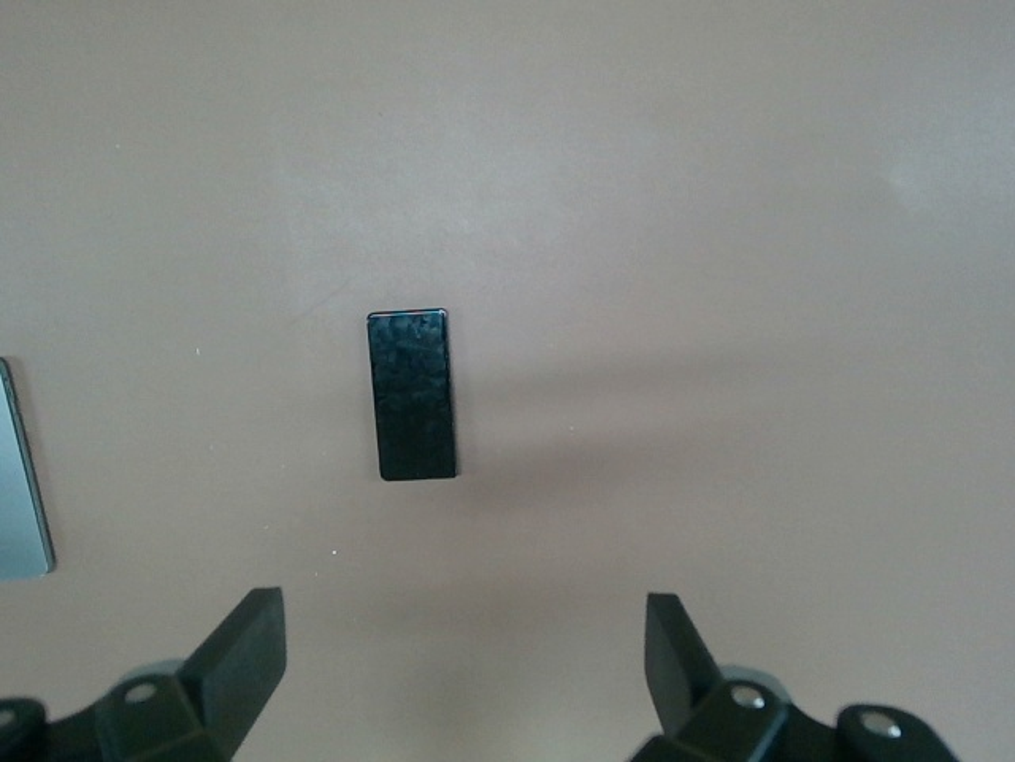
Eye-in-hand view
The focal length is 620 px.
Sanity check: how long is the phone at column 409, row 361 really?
Roughly 15.5 cm
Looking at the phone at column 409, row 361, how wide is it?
Roughly 7.3 cm
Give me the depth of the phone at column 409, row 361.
Roughly 56.0 cm
